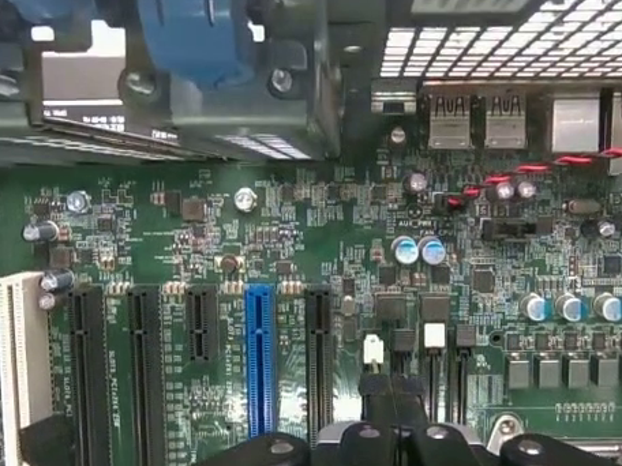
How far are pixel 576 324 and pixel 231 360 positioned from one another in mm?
124

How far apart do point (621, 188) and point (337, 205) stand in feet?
0.328

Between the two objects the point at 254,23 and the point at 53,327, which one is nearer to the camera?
the point at 254,23

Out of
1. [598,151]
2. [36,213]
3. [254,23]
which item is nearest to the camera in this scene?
[254,23]

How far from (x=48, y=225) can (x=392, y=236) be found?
12.0 cm

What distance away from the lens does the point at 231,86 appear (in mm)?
78

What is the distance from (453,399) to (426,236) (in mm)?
60

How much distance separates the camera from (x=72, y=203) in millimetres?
194

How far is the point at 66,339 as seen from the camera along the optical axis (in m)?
0.201

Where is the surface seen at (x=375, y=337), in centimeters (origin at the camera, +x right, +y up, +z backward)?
(2.1, -3.4, -17.3)

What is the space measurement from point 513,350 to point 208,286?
0.110 metres

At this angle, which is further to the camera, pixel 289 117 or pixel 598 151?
pixel 598 151

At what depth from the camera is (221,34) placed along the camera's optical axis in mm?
67

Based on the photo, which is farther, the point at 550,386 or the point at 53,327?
the point at 53,327

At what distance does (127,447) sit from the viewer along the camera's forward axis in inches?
7.95

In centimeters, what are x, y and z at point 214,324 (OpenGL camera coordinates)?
(-3.3, -3.2, -19.2)

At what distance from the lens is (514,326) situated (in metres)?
0.186

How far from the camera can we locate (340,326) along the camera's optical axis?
0.191 m

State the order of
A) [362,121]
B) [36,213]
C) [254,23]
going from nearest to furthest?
1. [254,23]
2. [362,121]
3. [36,213]

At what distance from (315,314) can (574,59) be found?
0.369 ft

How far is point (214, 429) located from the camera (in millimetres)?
199

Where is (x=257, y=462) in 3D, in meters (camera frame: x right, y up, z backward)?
(-0.009, -0.040, -0.095)

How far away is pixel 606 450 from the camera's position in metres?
0.184
